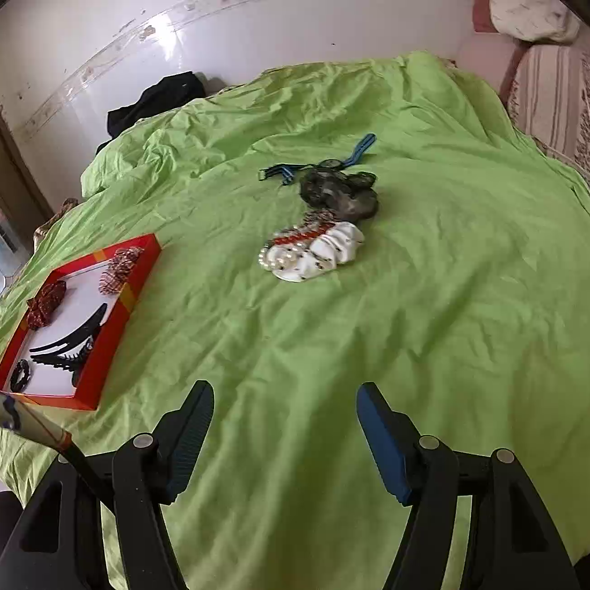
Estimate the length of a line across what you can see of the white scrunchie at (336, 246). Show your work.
True size ≈ 8.5 cm
Edges: (283, 265), (363, 236)
Apparent size = sqrt((363 - 283)^2 + (265 - 236)^2) = 85 px
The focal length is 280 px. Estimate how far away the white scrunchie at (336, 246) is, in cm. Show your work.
Depth = focal length * true size / apparent size = 280 * 8.5 / 85 = 28.0 cm
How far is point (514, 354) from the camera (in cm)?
15.0
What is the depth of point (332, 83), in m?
0.424
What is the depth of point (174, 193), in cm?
53.1
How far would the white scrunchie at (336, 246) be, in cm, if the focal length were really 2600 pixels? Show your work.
Depth = focal length * true size / apparent size = 2600 * 8.5 / 85 = 260.0 cm
